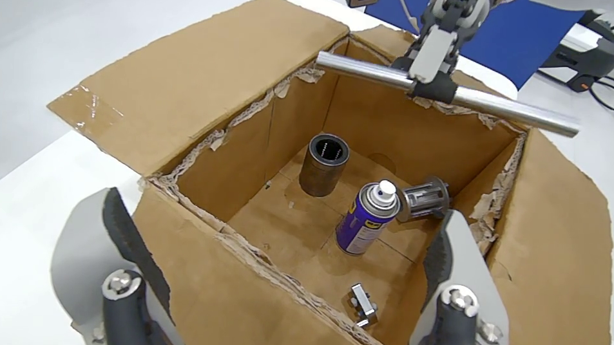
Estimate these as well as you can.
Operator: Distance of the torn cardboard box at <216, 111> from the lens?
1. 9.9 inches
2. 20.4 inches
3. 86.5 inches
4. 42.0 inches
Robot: 1.
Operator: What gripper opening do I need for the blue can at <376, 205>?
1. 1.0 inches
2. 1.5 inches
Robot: 2.
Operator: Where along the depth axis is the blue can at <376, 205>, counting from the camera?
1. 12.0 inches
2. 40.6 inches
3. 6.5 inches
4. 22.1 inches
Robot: 1.
